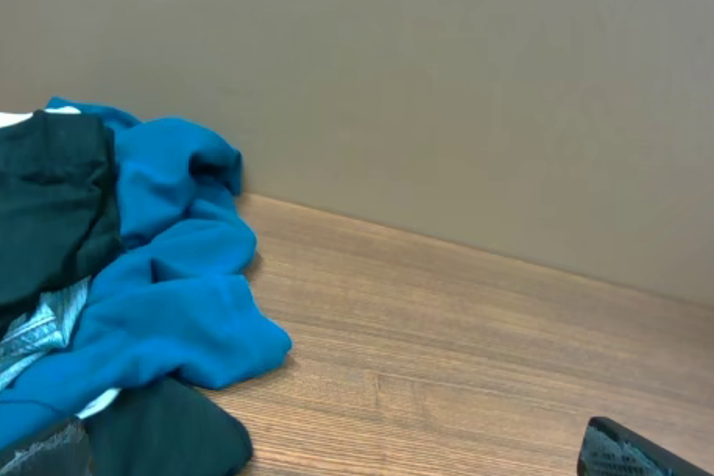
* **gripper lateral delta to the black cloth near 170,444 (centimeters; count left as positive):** +9
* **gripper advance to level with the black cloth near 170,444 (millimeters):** 127
